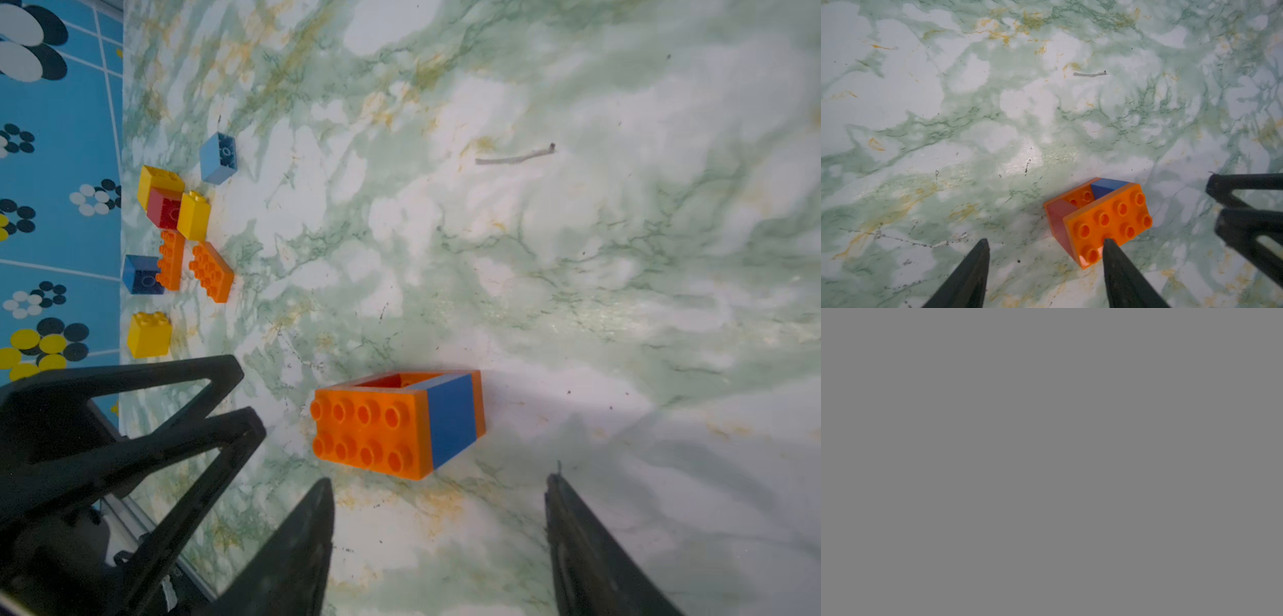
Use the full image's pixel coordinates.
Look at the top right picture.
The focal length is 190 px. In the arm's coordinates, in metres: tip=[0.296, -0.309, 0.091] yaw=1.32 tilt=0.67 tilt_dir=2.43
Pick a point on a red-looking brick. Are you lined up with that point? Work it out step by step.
Red-looking brick: pixel (1057, 218)
Going straight down, the gripper lands at: (1013, 213)
Gap right in the picture ≈ 0.030 m
Gap up in the picture ≈ 0.000 m
Picture right, in the arm's axes = (cos(yaw), sin(yaw)) = (cos(1.32), sin(1.32)) = (0.248, 0.969)
Picture up, in the arm's axes = (-sin(yaw), cos(yaw)) = (-0.969, 0.248)
Move = gap right × picture right + gap up × picture up = 0.030 × (0.248, 0.969) + 0.000 × (-0.969, 0.248) = (0.007, 0.029) m
Goal = tip + move = (0.296, -0.309) + (0.007, 0.029) = (0.303, -0.280) m
Distance to move = √(0.007² + 0.029²) = 0.030 m
Lined up (within 0.02 m)? 0.030 ≥ 0.02, so no
